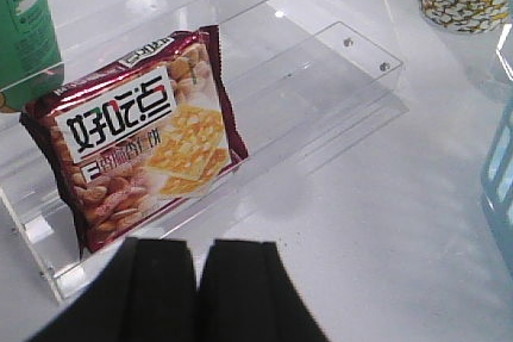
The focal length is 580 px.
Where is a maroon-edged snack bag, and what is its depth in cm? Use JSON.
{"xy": [137, 136], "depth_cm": 38.6}
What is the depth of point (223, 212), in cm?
45.2
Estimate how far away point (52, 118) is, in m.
0.351
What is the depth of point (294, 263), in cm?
42.2
